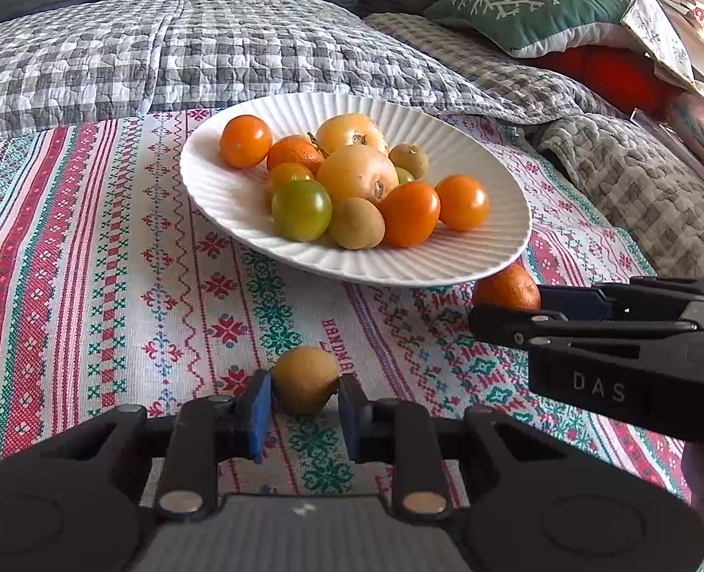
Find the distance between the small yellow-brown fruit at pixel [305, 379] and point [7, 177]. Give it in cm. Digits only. 28.3
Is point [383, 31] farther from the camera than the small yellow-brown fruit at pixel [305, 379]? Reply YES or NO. YES
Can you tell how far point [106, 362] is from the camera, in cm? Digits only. 15.3
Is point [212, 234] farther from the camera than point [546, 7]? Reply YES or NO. NO
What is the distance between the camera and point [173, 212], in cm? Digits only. 23.1
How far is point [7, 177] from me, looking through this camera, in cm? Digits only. 22.7
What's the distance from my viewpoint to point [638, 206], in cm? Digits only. 33.8
